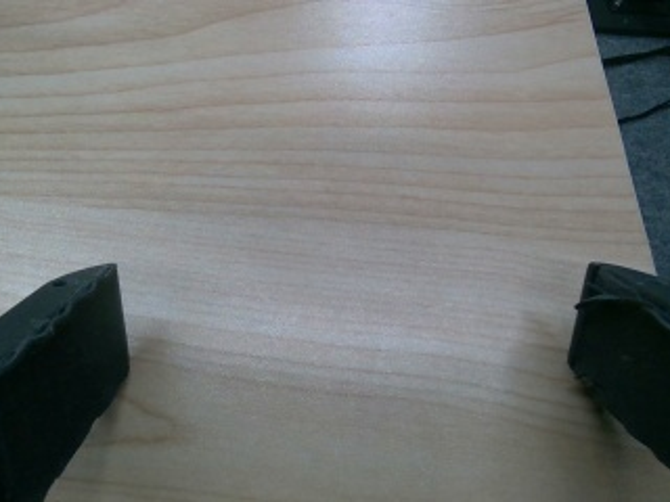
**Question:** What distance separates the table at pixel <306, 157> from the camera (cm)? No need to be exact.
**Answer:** 12

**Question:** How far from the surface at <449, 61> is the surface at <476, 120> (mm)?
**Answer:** 24

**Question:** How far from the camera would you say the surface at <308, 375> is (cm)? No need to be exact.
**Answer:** 10

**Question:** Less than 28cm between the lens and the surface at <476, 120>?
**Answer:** yes

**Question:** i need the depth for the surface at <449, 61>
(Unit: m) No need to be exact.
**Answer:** 0.14

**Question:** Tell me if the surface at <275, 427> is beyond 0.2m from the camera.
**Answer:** no

